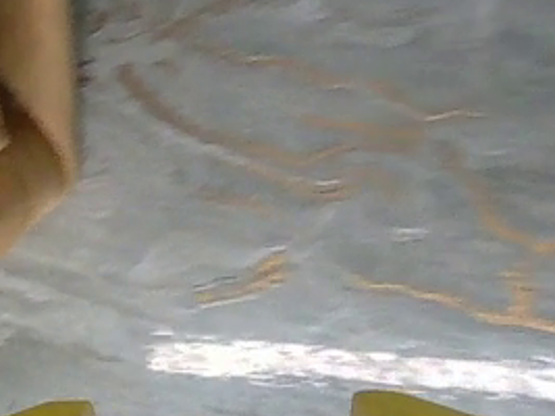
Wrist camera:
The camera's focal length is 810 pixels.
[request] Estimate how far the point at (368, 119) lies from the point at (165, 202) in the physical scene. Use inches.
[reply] ~2in
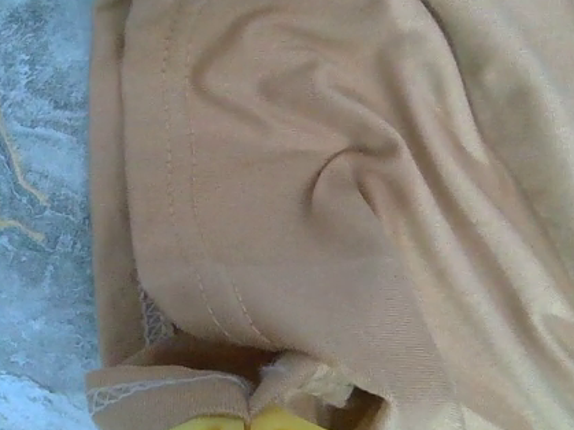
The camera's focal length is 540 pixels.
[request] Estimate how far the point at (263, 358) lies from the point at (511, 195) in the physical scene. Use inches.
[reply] ~3in
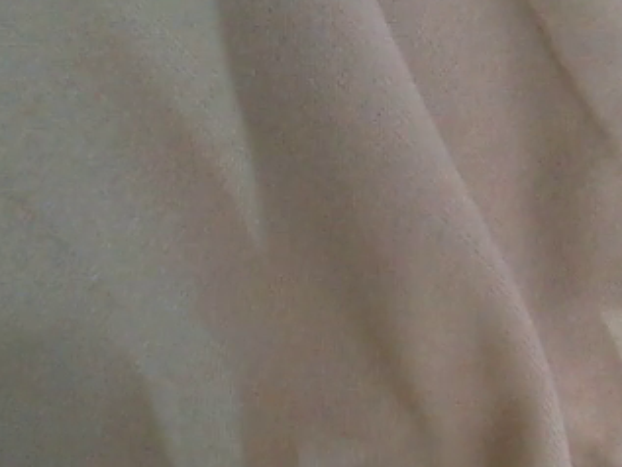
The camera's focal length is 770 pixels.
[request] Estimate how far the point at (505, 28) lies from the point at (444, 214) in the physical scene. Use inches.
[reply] ~1in
